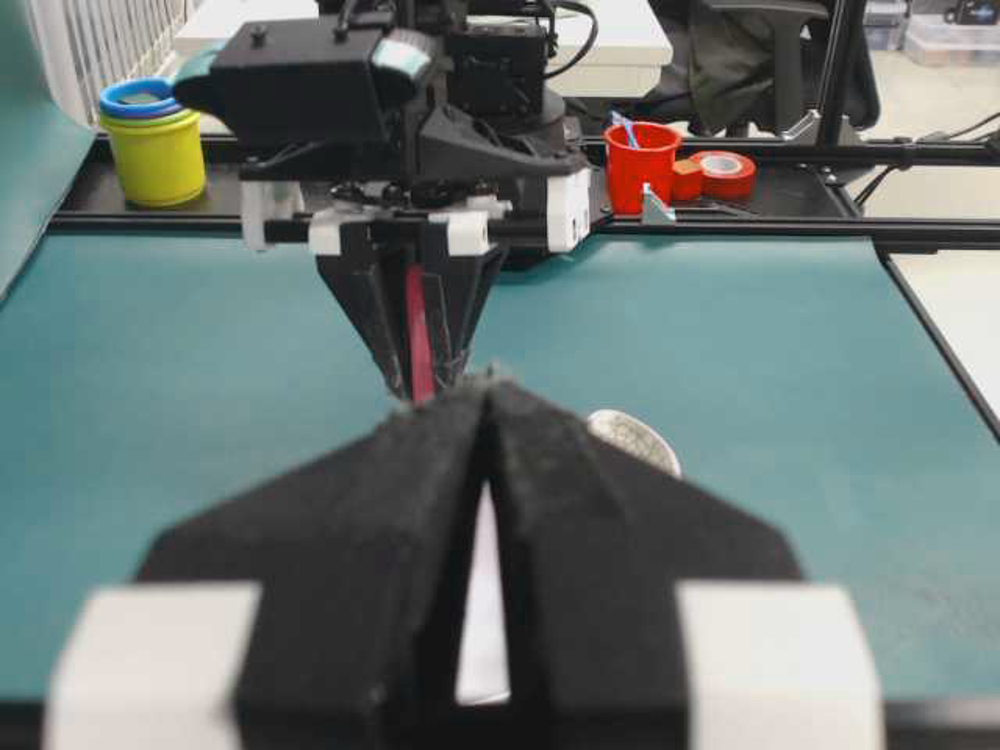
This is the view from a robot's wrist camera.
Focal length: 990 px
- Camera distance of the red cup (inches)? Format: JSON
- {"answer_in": 32.1}
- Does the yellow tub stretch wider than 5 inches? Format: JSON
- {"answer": false}
